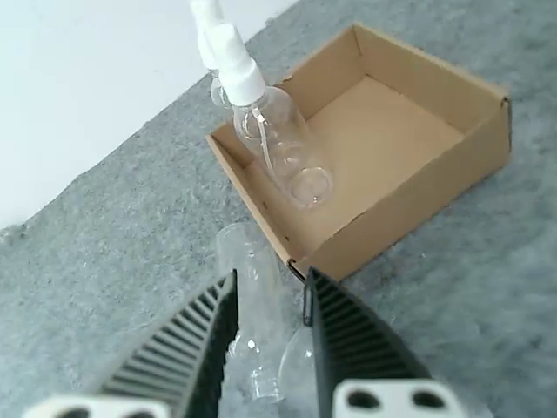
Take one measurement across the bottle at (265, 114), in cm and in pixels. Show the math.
Real size ~ 4.1 cm
Edges: (238, 137), (289, 96)
Size in pixels = sqrt((289 - 238)**2 + (137 - 96)**2) = 65 px
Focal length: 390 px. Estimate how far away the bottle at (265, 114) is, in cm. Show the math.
Depth = focal length * real size / size in pixels = 390 * 4.1 / 65 = 24.6 cm
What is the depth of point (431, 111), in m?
0.295
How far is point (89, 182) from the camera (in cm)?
46.8
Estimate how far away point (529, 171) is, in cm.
24.4
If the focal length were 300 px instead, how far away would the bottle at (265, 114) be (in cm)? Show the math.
Depth = focal length * real size / size in pixels = 300 * 4.1 / 65 = 18.9 cm
